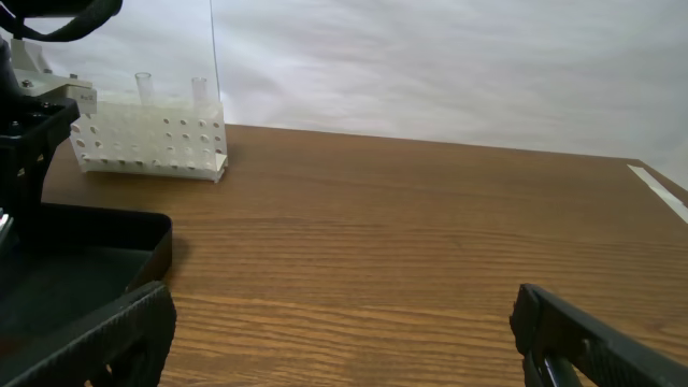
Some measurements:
**How long would the white rack near (148, 140) be if I held it up to a ruler (centimeters)?**
19.0cm

**Straight-line distance, the white rack near (148, 140) to the test tube near (144, 80) (centimeters)?**
11.6cm

